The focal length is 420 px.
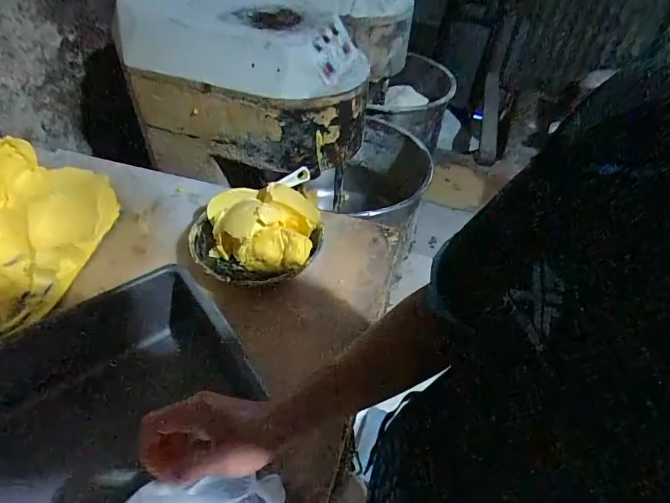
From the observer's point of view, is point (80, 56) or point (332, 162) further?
point (80, 56)

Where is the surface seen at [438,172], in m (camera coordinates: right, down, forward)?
(0.586, -0.443, 2.352)

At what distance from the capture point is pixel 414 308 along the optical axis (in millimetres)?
483

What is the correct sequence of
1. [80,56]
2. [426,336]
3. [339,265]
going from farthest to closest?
1. [80,56]
2. [339,265]
3. [426,336]

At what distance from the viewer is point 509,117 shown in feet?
8.647

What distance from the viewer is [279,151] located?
107.5 cm

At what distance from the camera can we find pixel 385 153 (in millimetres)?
1457

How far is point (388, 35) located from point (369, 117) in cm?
26.5

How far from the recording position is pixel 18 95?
138.2cm

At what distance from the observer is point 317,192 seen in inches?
62.65

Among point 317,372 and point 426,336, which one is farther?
point 317,372

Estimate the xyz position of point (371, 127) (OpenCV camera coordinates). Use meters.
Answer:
(0.120, -0.403, 1.351)

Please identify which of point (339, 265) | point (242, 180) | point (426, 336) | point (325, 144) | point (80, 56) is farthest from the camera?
point (80, 56)

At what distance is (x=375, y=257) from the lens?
2.764 feet

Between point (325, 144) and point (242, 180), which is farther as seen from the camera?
point (242, 180)

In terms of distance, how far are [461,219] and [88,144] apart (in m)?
1.709

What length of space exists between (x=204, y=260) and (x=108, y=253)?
0.209 metres

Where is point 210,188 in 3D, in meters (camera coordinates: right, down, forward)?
(-0.300, -0.153, 1.006)

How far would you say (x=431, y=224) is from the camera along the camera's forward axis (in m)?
2.004

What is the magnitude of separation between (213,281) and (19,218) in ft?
1.568

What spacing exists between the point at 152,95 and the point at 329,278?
2.257ft

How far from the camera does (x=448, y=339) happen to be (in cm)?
47.1

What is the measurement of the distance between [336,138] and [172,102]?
0.411 m
